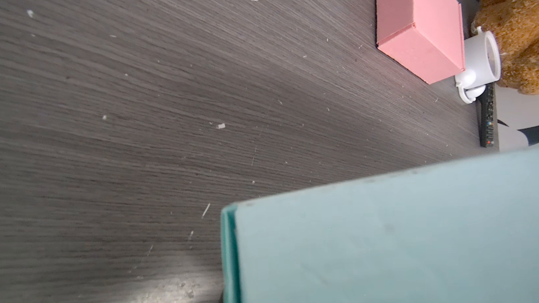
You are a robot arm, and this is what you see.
**Compute the distance from the fingertips to the pink box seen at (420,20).**
My estimate: 12.8 inches.

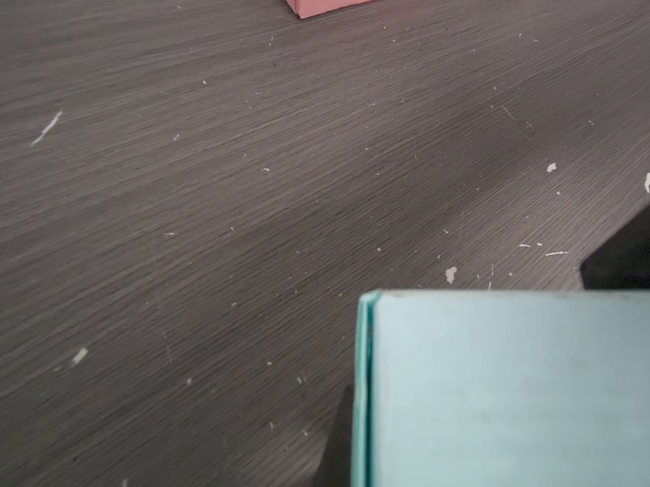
**Compute the distance from the fingertips to the pink box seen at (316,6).**
My estimate: 10.2 inches.

